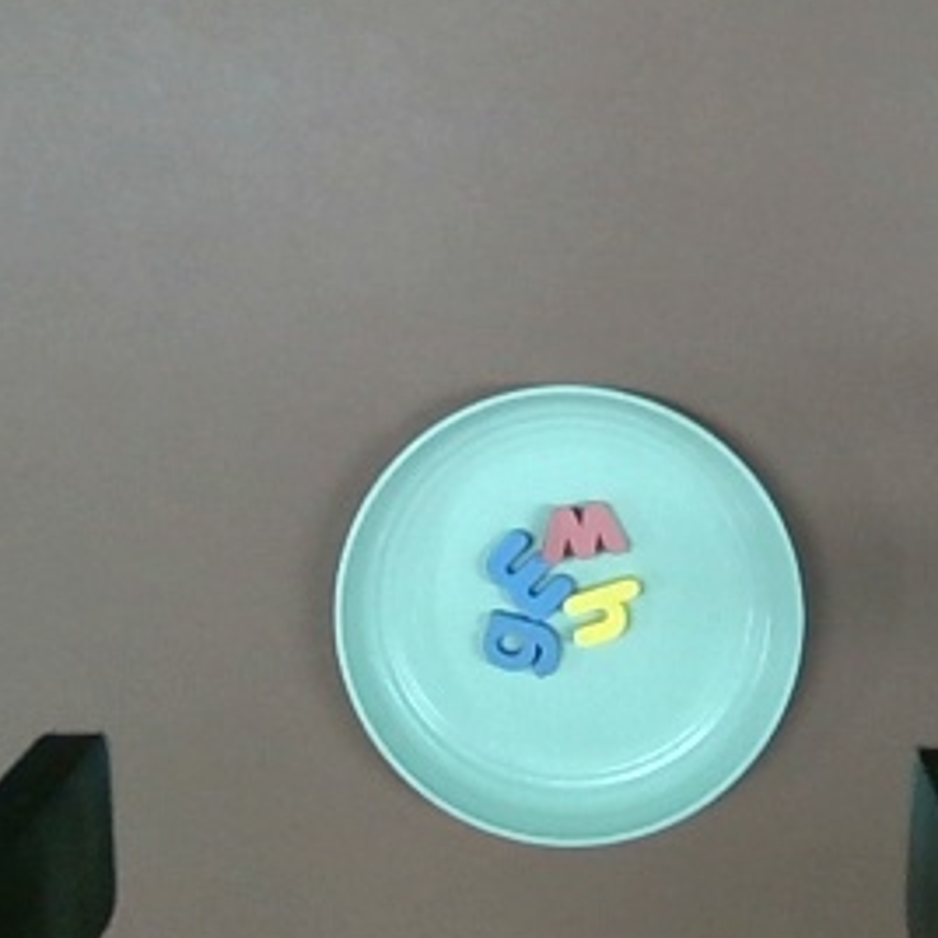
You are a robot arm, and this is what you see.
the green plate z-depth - 59.8 centimetres
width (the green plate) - 20.0 centimetres
